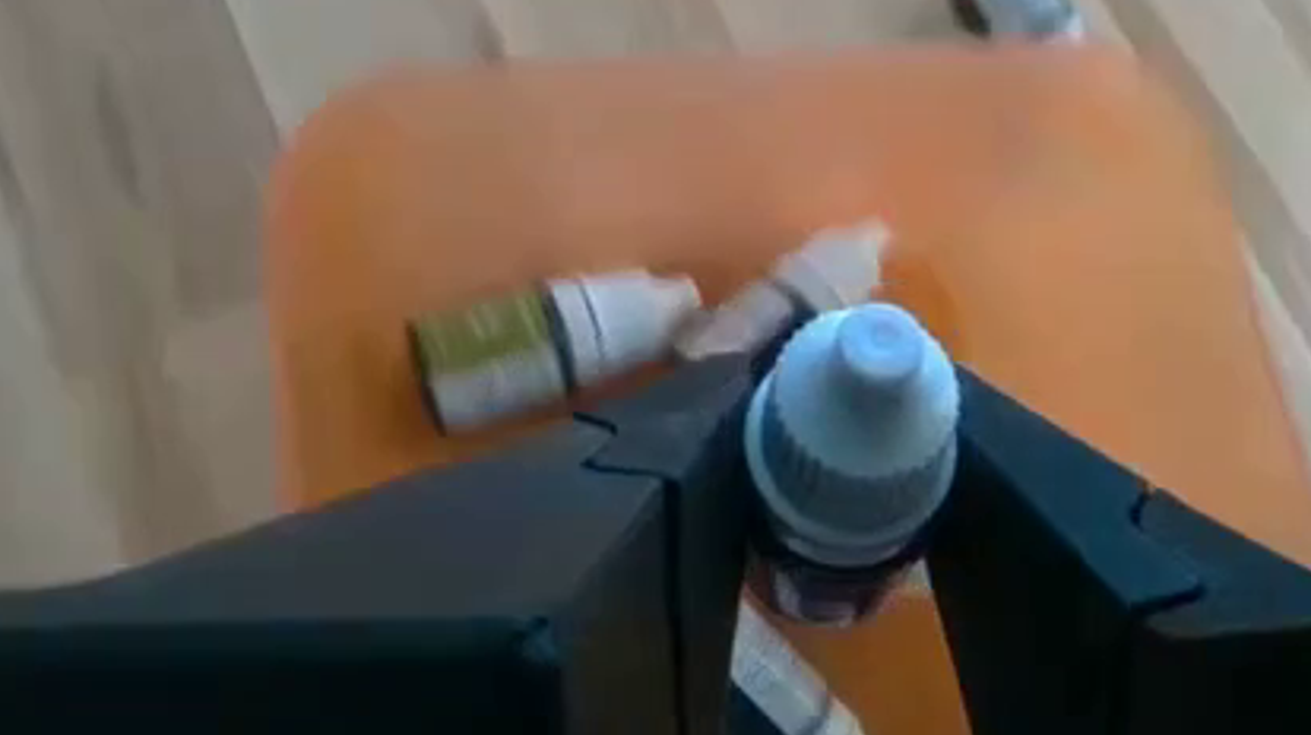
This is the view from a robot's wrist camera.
> With the camera turning leftward, would whatever is at the centre of the current view leave the shot earlier or later than the bottle at pixel (856, 397)?
later
> If a laser dot intended for the bottle at pixel (856, 397) fell on the white cap at pixel (622, 305), would the dot be off to the left or right of where it should be?
left
